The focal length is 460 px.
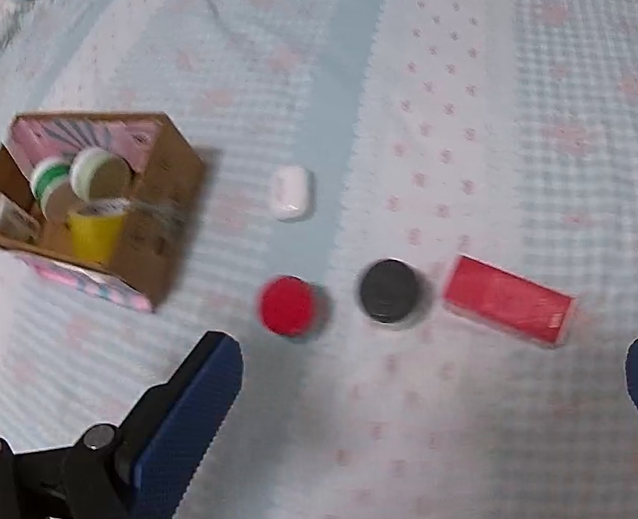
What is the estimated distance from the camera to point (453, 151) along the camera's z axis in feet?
1.382

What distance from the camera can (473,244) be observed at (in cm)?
38.2

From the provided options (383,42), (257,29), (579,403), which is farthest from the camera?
(257,29)

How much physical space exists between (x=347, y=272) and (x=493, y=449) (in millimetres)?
194

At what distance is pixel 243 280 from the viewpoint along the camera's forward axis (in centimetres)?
43.0

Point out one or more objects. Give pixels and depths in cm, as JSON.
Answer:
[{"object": "red box", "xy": [508, 299], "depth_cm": 32.6}, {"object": "white case", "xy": [292, 191], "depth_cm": 44.1}, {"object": "black-lidded jar", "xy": [389, 293], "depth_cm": 35.1}, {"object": "red-lidded jar", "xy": [289, 304], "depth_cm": 37.6}, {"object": "open cardboard box", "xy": [162, 214], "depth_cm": 42.3}]

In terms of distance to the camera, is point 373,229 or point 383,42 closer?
point 373,229

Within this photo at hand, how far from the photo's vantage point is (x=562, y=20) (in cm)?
44.4

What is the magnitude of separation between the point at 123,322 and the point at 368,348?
25.6 centimetres

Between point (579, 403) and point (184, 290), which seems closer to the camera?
point (579, 403)

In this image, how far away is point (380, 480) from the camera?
0.332 m

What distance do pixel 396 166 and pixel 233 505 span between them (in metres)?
0.348

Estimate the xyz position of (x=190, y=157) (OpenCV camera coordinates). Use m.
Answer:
(-0.133, -0.099, 0.449)

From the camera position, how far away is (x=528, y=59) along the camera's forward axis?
436mm

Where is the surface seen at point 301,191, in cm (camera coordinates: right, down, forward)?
(-1.7, -6.4, 44.0)

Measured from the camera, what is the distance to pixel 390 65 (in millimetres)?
481

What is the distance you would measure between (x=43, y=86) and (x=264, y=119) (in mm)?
498

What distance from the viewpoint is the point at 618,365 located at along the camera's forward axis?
0.307m
